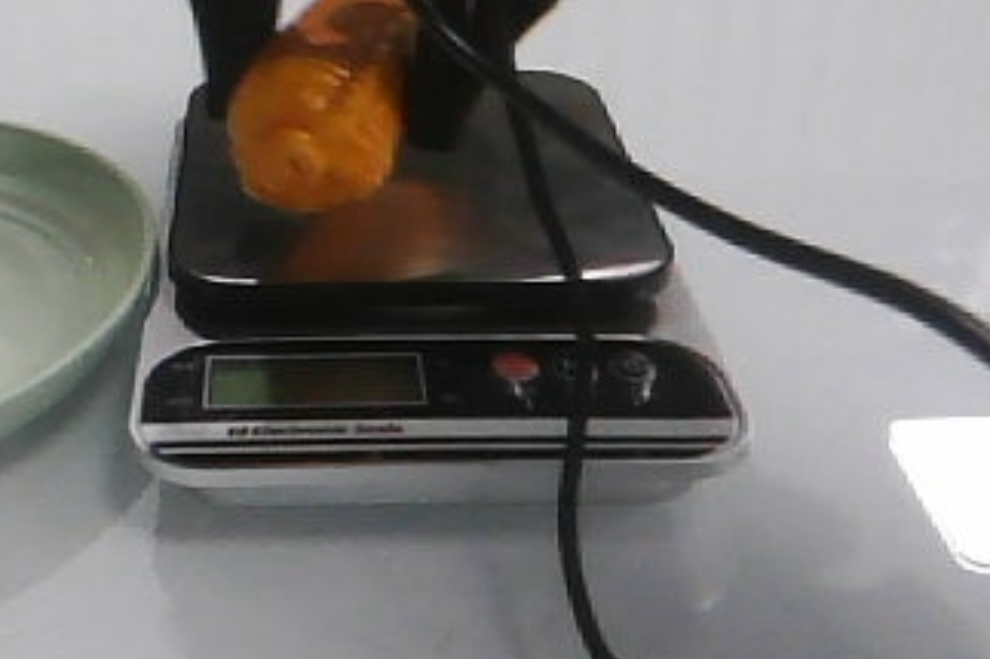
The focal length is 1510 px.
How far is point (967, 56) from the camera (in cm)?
64.1
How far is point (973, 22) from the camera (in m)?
0.683
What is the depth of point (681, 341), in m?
0.391
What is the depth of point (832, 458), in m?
0.389
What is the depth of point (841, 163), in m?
0.551
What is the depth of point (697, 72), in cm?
62.9
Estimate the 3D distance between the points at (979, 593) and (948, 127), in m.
0.278
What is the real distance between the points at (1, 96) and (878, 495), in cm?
37.3
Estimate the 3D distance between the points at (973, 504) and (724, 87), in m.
0.267
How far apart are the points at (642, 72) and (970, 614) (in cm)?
32.1
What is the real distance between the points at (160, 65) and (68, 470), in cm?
28.5
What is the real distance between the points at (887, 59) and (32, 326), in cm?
39.5
